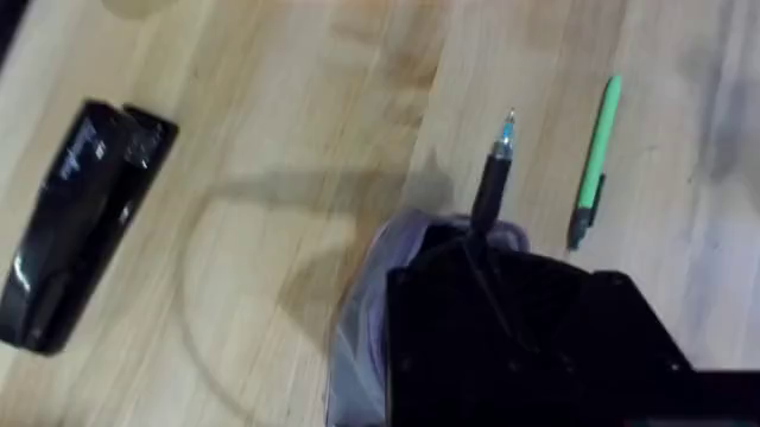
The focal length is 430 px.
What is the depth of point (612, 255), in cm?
33.2
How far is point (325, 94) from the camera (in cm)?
33.5
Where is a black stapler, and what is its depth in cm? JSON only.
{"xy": [77, 225], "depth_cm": 27.2}
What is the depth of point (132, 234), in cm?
31.4
